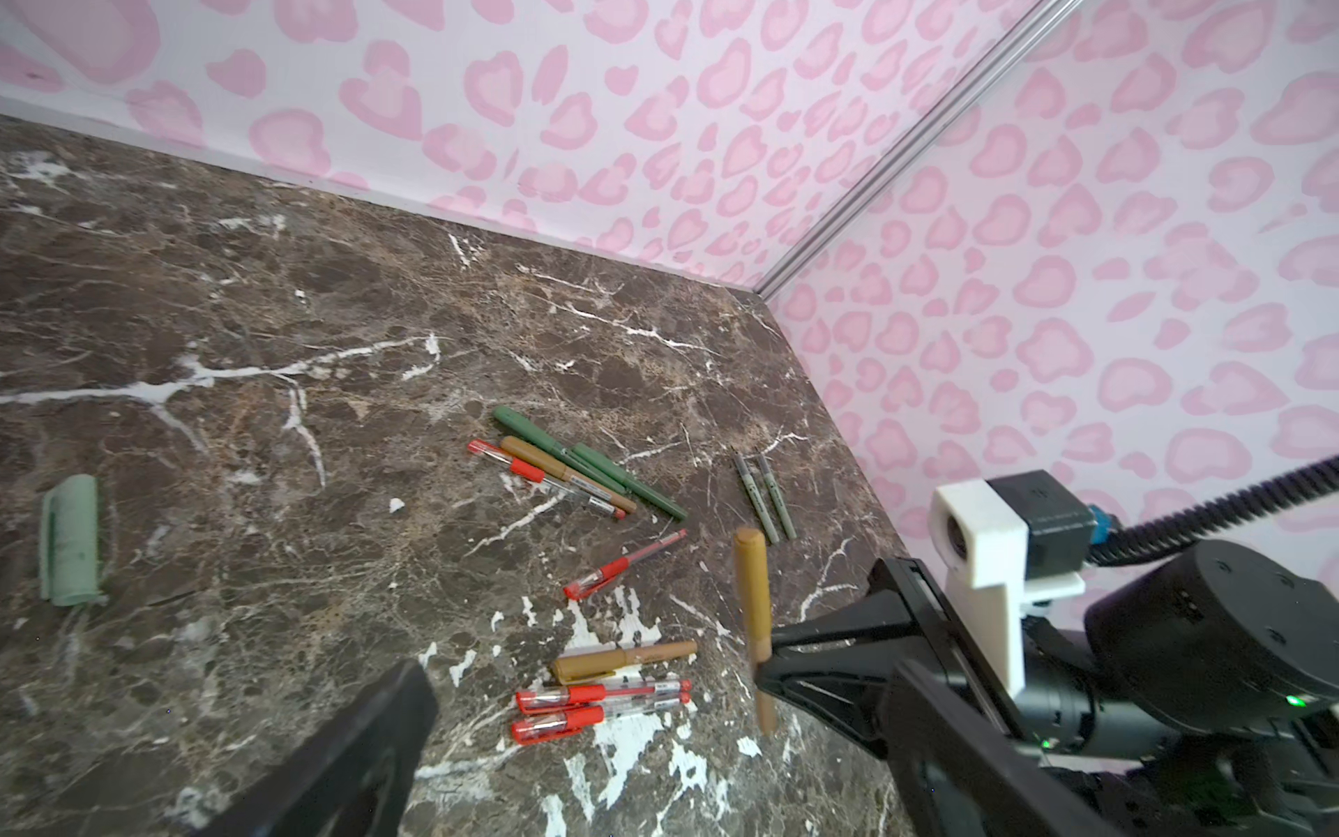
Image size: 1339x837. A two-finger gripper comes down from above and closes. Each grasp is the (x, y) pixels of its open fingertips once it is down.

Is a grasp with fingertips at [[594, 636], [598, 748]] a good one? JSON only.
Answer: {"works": true}

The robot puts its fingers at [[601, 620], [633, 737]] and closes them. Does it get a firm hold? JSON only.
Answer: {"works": true}

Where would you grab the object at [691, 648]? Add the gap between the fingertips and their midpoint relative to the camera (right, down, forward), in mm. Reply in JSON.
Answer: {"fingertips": [[610, 638], [621, 717]], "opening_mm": 52, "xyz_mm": [-29, 184, 357]}

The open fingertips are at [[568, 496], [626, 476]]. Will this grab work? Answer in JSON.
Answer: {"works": false, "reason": "slips"}

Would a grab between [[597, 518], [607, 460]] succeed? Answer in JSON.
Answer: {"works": true}

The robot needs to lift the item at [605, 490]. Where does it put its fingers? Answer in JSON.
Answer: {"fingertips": [[586, 525], [619, 458]]}

